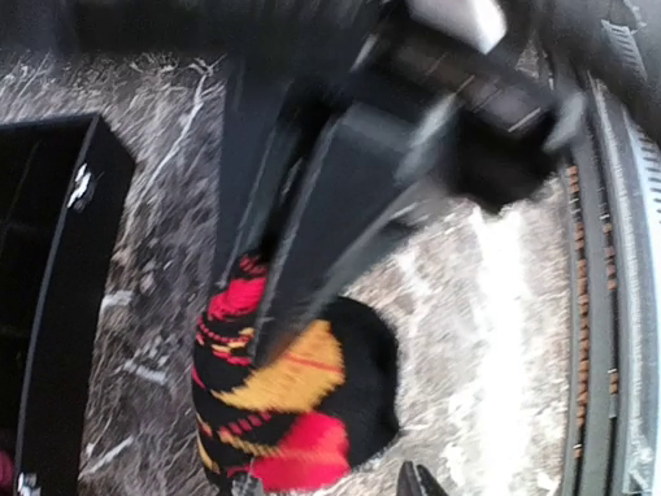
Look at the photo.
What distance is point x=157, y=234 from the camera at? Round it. Point x=157, y=234 sits about 35 cm away.
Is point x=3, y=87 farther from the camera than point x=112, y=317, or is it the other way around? Point x=3, y=87, by depth.
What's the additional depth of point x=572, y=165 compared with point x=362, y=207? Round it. Close to 25 cm.
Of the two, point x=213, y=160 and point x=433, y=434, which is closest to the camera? Point x=433, y=434 is nearer the lens.
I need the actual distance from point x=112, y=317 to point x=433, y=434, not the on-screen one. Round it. It comes to 26 cm.
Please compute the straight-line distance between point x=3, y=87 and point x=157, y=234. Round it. I'd say 35 cm.
